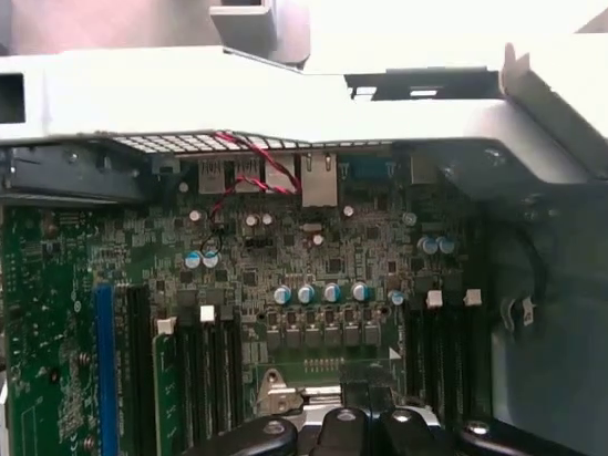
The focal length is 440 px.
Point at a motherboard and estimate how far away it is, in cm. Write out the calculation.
Position in the image: (160, 320)
Edge pixels: (3, 330), (483, 287)
Apparent span = sqrt((483 - 3)^2 + (330 - 287)^2) = 482 px
Real span: about 22.0 cm
Distance from the camera = focal length * real span / apparent span = 440 * 22.0 / 482 = 20.1 cm
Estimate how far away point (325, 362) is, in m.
0.238
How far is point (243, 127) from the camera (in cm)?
8.8
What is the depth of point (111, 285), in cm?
23.4
